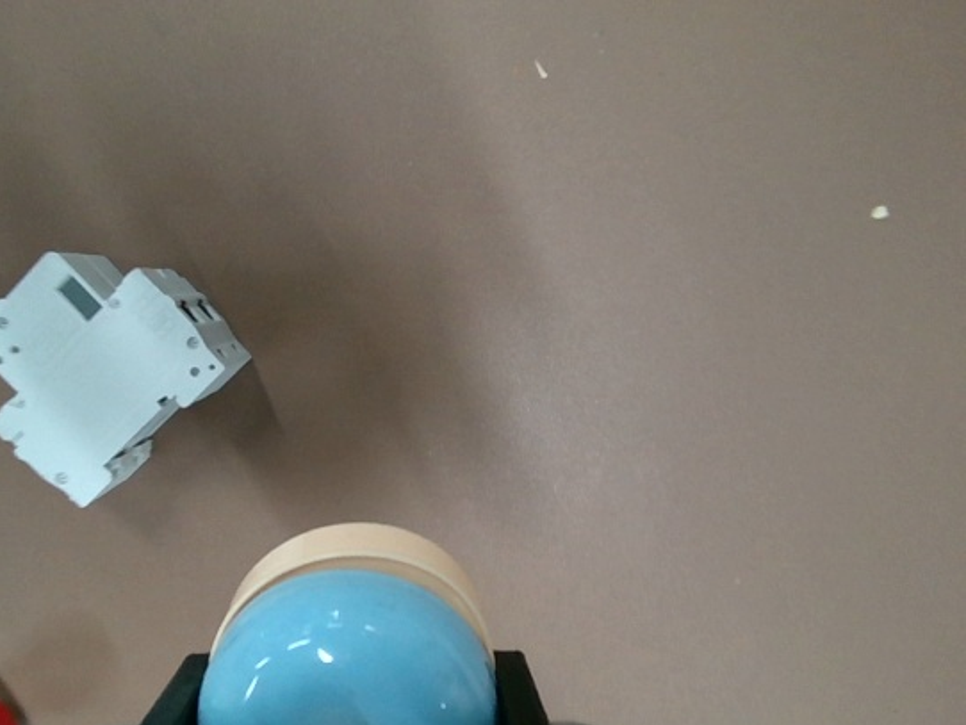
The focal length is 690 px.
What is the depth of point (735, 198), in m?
0.239
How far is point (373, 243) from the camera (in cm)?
24.8
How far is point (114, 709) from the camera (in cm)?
29.2
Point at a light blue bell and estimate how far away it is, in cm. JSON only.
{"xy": [350, 686], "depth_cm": 11.7}
